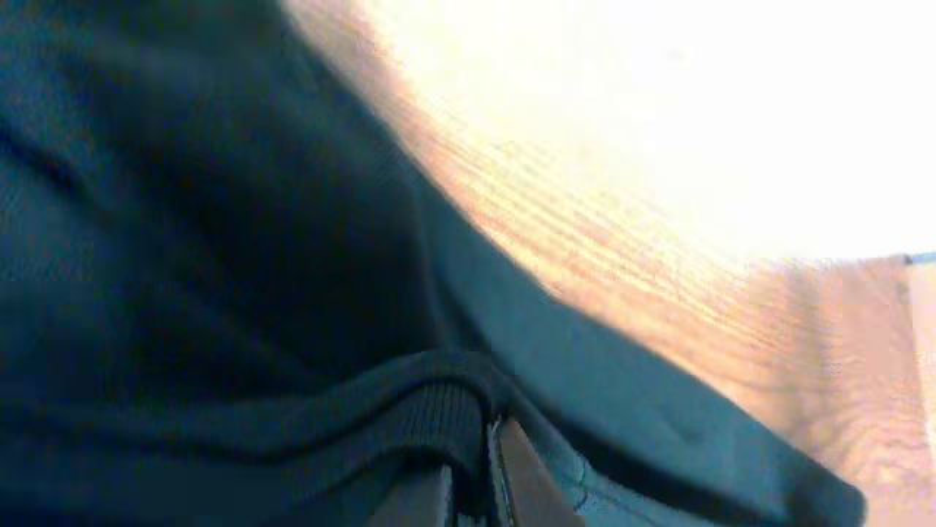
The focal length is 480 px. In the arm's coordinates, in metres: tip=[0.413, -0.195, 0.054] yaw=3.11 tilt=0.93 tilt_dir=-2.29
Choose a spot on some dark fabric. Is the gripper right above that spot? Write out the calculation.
Dark fabric: pixel (242, 256)
Going straight down, the gripper lands at: (353, 414)
Offset right in the picture ≈ -0.031 m
Offset up in the picture ≈ 0.041 m
Picture right, in the arm's axes = (cos(yaw), sin(yaw)) = (cos(3.11), sin(3.11)) = (-1.000, 0.032)
Picture up, in the arm's axes = (-sin(yaw), cos(yaw)) = (-0.032, -1.000)
Move = offset right × picture right + offset up × picture up = -0.031 × (-1.000, 0.032) + 0.041 × (-0.032, -1.000) = (0.030, -0.042) m
Target = tip + move = (0.413, -0.195) + (0.030, -0.042) = (0.443, -0.237) m
Length of the move = √(0.030² + (-0.042)²) = 0.052 m
Lined up (within 0.02 m)? 0.052 ≥ 0.02, so no
